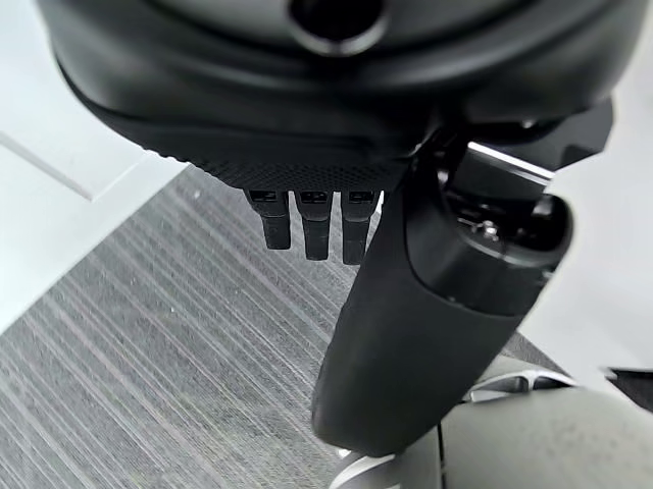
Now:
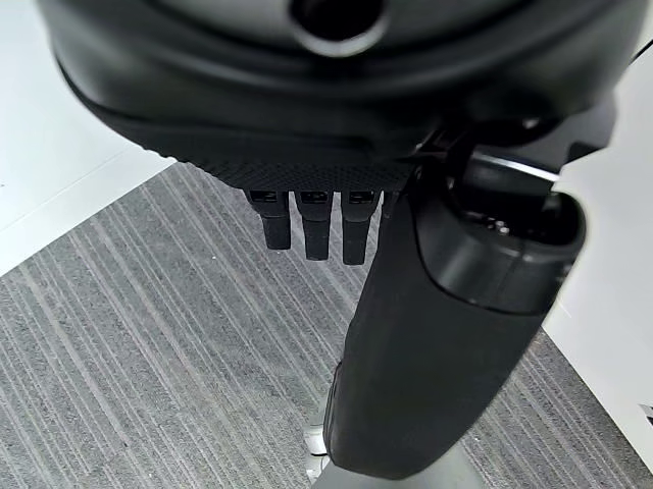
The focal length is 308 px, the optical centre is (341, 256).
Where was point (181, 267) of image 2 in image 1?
[141, 326]
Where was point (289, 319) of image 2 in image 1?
[259, 355]
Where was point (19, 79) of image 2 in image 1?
out of view
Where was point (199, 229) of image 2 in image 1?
[153, 285]
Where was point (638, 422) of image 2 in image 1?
[602, 385]
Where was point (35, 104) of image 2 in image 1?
out of view
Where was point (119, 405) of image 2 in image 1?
[103, 478]
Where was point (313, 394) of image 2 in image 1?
[296, 425]
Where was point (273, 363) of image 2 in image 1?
[251, 402]
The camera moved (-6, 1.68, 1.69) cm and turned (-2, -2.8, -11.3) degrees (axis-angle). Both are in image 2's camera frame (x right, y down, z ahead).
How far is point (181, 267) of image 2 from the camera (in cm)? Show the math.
Same point in image 1: (141, 326)
Lens distortion: small
Without the rotation = (141, 326) rotated by (2, 2.8, 11.3) degrees = (154, 275)
Parallax in x = 154 - 181 = -27 px
Pixels from centre = 154 - 341 = -187 px
Depth = (focal length × move right - pixels from centre × move ahead) / parallax = (308 × (-6) - (-187) × 1.69) / (-27) = (-1848 - (-316.03)) / (-27) = -1531.97 / (-27) = 56.7 cm
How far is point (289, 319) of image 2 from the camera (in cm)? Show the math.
Same point in image 1: (259, 355)
Lens distortion: small
Without the rotation = (259, 355) rotated by (2, 2.8, 11.3) degrees = (259, 326)
Parallax in x = 259 - 289 = -30 px
Pixels from centre = 259 - 341 = -82 px
Depth = (focal length × move right - pixels from centre × move ahead) / parallax = (308 × (-6) - (-82) × 1.69) / (-30) = (-1848 - (-138.58)) / (-30) = -1709.42 / (-30) = 57.0 cm
